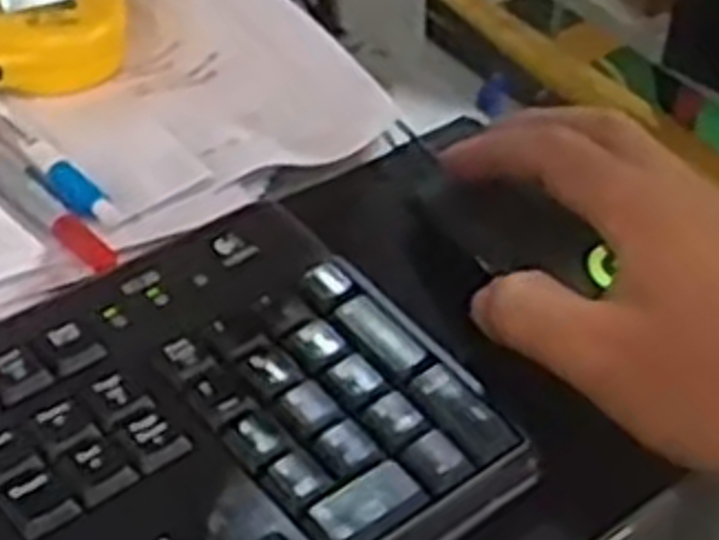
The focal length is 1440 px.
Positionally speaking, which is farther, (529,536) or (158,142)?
(158,142)

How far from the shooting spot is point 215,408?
442mm

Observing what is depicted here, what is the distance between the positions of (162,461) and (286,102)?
0.197m

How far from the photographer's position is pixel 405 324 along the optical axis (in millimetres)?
476

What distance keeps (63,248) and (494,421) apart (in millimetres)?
159

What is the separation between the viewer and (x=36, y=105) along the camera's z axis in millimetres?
571

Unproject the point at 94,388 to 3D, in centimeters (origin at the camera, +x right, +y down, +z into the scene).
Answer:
(-8.0, 3.5, 44.3)

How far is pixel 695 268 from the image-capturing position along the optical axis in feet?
1.411

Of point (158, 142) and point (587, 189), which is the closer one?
point (587, 189)

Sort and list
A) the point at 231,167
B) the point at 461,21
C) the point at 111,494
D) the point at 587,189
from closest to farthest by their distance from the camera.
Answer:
the point at 111,494, the point at 587,189, the point at 231,167, the point at 461,21

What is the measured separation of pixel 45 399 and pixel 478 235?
6.28 inches

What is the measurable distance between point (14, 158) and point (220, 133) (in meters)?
0.078

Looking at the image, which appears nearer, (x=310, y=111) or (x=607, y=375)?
(x=607, y=375)

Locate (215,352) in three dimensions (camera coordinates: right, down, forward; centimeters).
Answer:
(-4.5, 2.6, 45.7)

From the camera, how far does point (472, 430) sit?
0.449 m

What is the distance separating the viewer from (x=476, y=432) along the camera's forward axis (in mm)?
449

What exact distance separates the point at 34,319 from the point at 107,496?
0.238ft

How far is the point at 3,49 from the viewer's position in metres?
0.568

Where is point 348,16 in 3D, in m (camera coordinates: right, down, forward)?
(-0.005, -0.118, 0.664)

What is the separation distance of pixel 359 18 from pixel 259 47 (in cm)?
9.1

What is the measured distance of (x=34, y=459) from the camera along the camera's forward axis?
0.424 meters

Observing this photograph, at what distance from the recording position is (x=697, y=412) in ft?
1.412

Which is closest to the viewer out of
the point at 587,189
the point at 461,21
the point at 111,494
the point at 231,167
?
the point at 111,494
